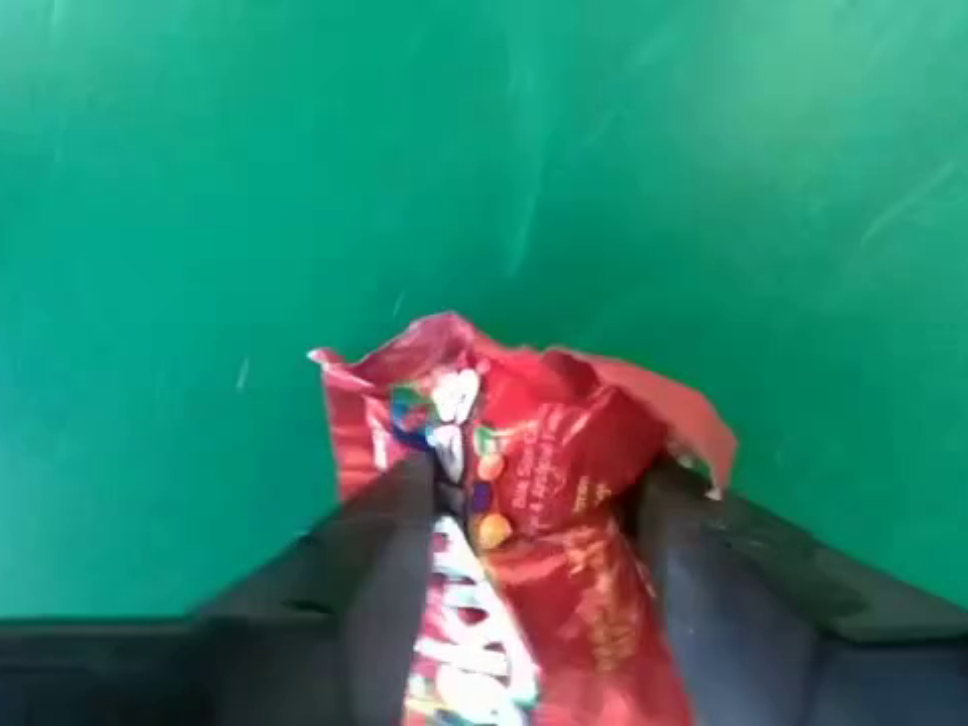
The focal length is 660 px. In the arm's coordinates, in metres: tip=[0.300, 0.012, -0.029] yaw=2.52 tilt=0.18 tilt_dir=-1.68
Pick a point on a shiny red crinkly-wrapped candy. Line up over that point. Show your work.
Shiny red crinkly-wrapped candy: at (505, 474)
Going straight down, the gripper lands at: (540, 483)
Offset right in the image ≈ -0.005 m
Offset up in the image ≈ 0.006 m
Image right, in the arm's axes = (cos(yaw), sin(yaw)) = (cos(2.52), sin(2.52)) = (-0.813, 0.582)
Image up, in the arm's axes = (-sin(yaw), cos(yaw)) = (-0.582, -0.813)
Move = offset right * image right + offset up * image up = -0.005 * (-0.813, 0.582) + 0.006 * (-0.582, -0.813) = (0.001, -0.008) m
Target = tip + move = (0.300, 0.012) + (0.001, -0.008) = (0.301, 0.004) m
Distance to move = sqrt(0.001^2 + (-0.008)^2) = 0.008 m
Lined up before moving (within 0.02 m)? 0.008 < 0.02, so yes
